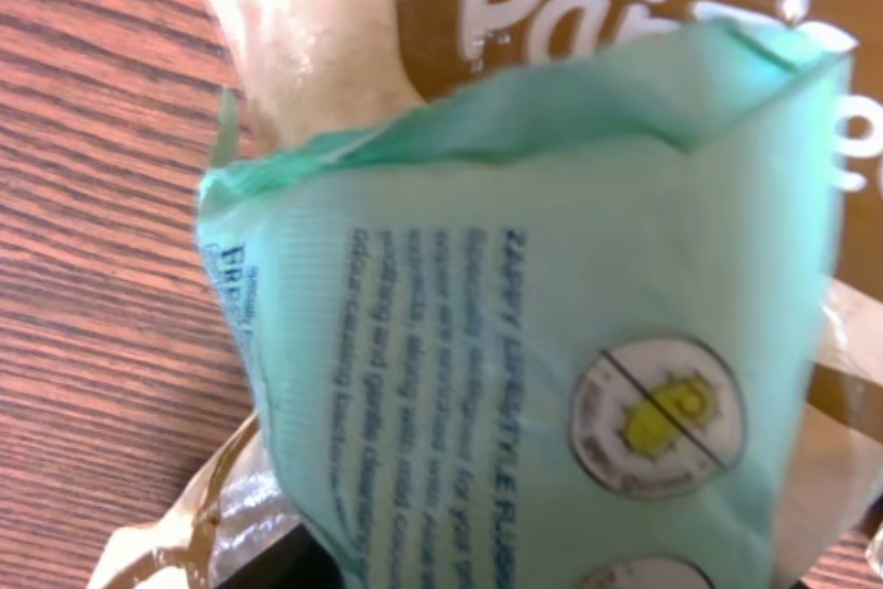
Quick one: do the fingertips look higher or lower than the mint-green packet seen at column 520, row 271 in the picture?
Lower.
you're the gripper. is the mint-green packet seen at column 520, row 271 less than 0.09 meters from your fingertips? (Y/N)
Y.
